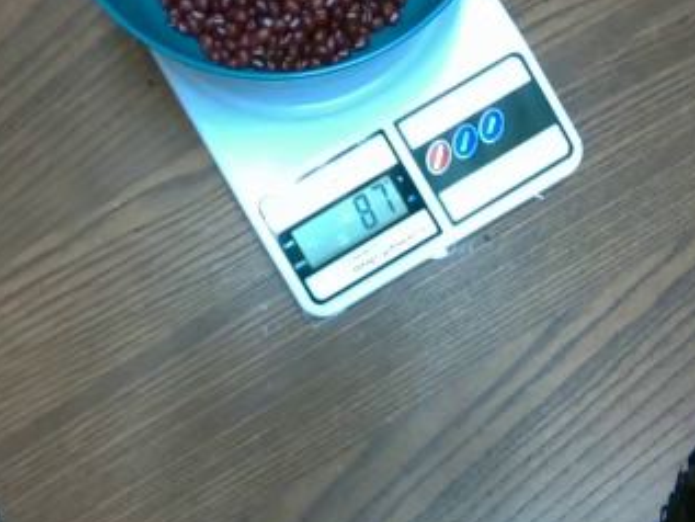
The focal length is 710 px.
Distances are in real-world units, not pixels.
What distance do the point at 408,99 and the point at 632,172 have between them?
117mm

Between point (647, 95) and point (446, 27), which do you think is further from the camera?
point (647, 95)

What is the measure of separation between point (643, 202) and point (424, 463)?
0.166m

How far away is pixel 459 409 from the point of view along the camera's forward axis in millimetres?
343

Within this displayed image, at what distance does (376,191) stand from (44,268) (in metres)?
0.166

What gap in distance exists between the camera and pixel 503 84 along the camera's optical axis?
13.05 inches

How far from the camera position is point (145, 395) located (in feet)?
1.125

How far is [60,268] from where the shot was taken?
0.346m

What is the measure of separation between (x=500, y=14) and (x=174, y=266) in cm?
19.7

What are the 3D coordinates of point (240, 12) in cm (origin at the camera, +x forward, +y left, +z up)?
(29.8, 4.5, 10.5)

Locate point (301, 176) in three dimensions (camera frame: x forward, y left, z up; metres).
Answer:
(0.330, 0.021, 0.039)

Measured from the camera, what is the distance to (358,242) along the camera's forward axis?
0.332m

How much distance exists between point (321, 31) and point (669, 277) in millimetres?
204

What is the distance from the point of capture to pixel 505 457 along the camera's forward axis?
1.123ft

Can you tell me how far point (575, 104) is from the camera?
1.153ft

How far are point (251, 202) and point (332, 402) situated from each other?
10.3 cm

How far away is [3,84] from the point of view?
0.352 metres

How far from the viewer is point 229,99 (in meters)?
0.325

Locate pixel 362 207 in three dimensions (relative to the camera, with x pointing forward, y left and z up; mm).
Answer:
(331, -7, 25)
